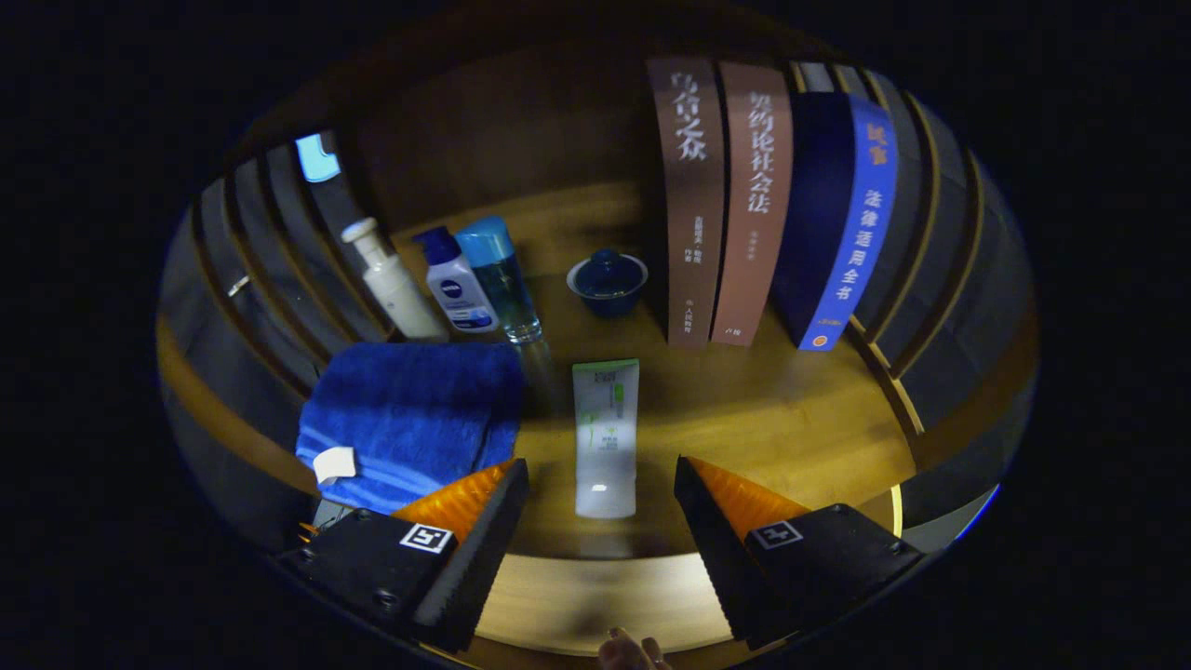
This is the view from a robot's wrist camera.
Would taping a card over the right half of the image leave the folded blue towel seen at 409,419 mostly uncovered? Answer in JSON. Answer: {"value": "yes"}
Which direction, left or right, would a camera pan that heads away from the white pump bottle seen at 391,284? Answer in JSON. Answer: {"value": "right"}
From the camera's spot, on which side of the white pump bottle seen at 391,284 should I tell someone to look for the white squeeze tube, left or right? Answer in JSON. Answer: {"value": "right"}
Rotate this image 180 degrees: would the light blue cap seen at 486,241 then appear higher than the white squeeze tube? Answer in JSON. Answer: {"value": "no"}
